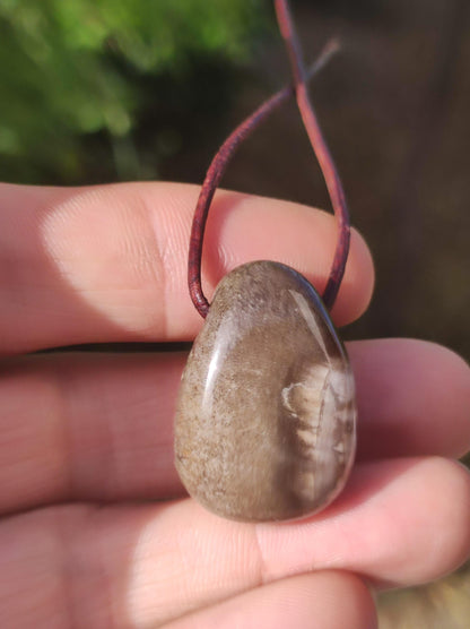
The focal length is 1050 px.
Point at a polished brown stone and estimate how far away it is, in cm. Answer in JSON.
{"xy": [266, 399], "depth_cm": 11.8}
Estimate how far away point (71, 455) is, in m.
0.134
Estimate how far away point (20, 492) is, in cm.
13.2
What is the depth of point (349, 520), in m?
0.123
